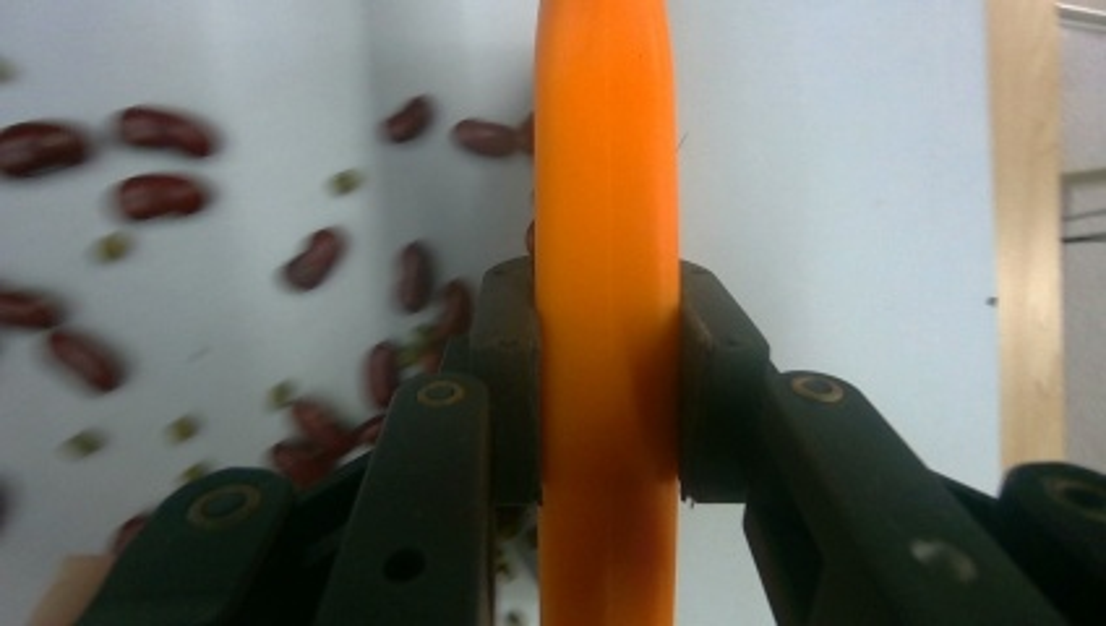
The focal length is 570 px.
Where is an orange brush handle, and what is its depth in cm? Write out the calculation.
Position in the image: (609, 259)
Edge pixels: (538, 313), (679, 313)
Apparent size = 679 - 538 = 141 px
True size ≈ 2.0 cm
Depth = focal length × true size / apparent size = 570 × 2.0 / 141 = 8.1 cm
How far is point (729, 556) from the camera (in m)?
0.187
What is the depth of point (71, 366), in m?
0.108
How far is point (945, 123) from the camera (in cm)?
22.7
